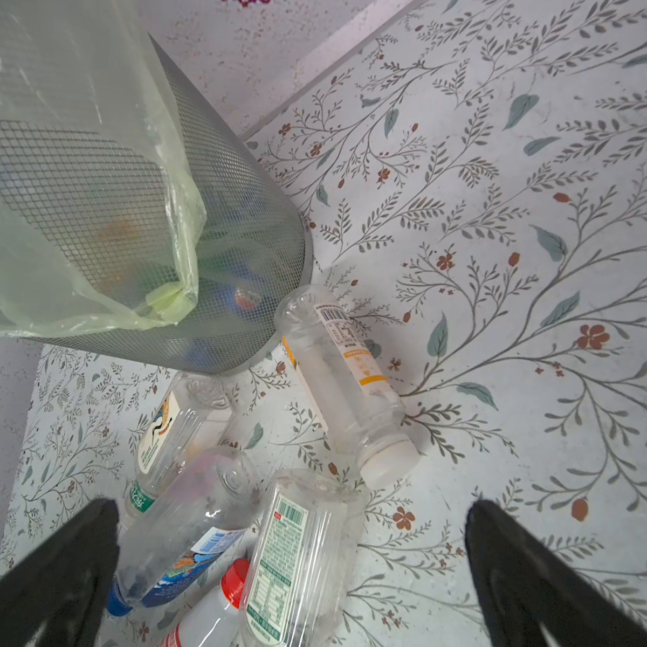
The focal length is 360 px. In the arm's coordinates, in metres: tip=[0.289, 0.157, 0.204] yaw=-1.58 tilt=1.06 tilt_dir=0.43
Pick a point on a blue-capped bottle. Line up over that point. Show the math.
Blue-capped bottle: at (198, 517)
Spot straight below the gripper: (471, 507)
Error right in the picture ~ -0.182 m
Error up in the picture ~ -0.007 m
Picture right, in the arm's axes = (cos(yaw), sin(yaw)) = (cos(-1.58), sin(-1.58)) = (-0.009, -1.000)
Picture up, in the arm's axes = (-sin(yaw), cos(yaw)) = (1.000, -0.009)
Move = error right * picture right + error up * picture up = -0.182 * (-0.009, -1.000) + (-0.007) * (1.000, -0.009) = (-0.005, 0.182) m
Target = tip + move = (0.289, 0.157) + (-0.005, 0.182) = (0.284, 0.339) m
Length of the move = sqrt((-0.005)**2 + 0.182**2) = 0.182 m
Lined up before moving (within 0.02 m)? 0.182 >= 0.02, so no
